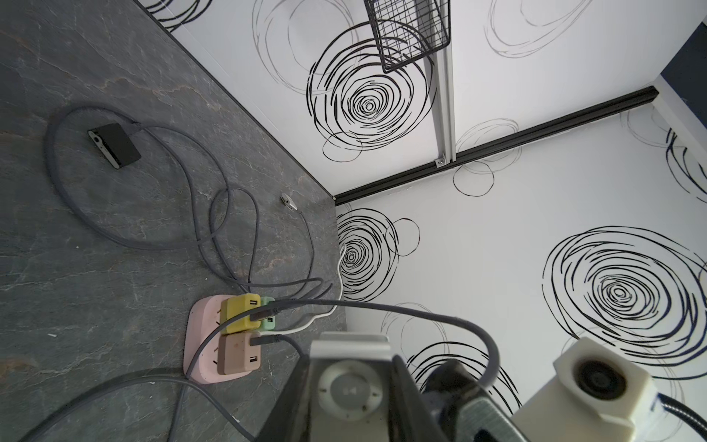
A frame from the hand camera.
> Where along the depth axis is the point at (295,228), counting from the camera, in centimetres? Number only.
60.2
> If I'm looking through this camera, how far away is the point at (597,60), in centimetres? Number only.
57.2
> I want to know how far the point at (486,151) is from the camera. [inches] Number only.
30.9
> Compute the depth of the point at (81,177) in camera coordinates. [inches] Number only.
9.7
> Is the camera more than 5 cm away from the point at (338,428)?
Yes
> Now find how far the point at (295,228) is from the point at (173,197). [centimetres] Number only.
29.2
